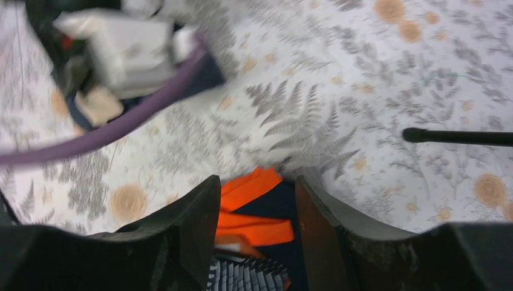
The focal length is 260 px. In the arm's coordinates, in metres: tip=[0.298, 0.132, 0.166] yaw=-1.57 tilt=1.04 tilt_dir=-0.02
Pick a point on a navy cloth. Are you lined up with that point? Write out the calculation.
Navy cloth: pixel (273, 205)
Spot straight below the gripper: (255, 185)
Gap right in the picture ≈ 0.017 m
Gap up in the picture ≈ -0.020 m
Picture right, in the arm's axes = (cos(yaw), sin(yaw)) = (cos(-1.57), sin(-1.57)) = (0.001, -1.000)
Picture up, in the arm's axes = (-sin(yaw), cos(yaw)) = (1.000, 0.001)
Move = gap right * picture right + gap up * picture up = 0.017 * (0.001, -1.000) + (-0.020) * (1.000, 0.001) = (-0.020, -0.017) m
Target = tip + move = (0.298, 0.132) + (-0.020, -0.017) = (0.278, 0.115) m
Distance to move = sqrt((-0.020)^2 + (-0.017)^2) = 0.026 m
Lined up (within 0.02 m)? 0.026 >= 0.02, so no
